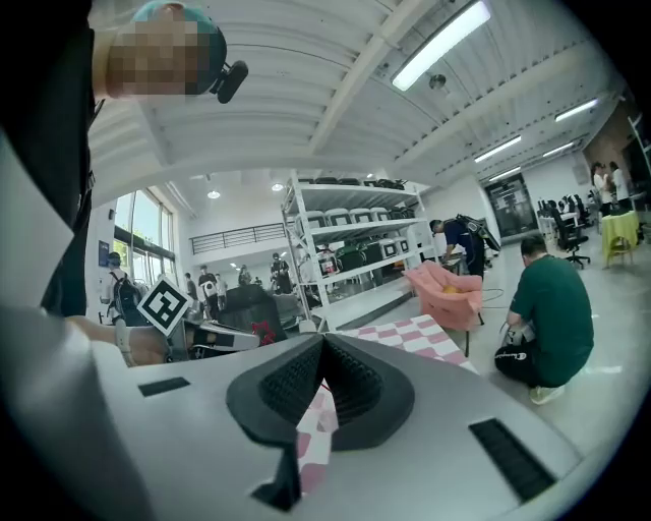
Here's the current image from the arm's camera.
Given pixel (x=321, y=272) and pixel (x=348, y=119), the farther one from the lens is pixel (x=348, y=119).
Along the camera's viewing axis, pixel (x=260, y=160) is 174 centimetres out.
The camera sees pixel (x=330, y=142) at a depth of 206 centimetres.
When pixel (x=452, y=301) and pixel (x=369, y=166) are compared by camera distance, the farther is pixel (x=369, y=166).
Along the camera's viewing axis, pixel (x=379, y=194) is 187 centimetres out.
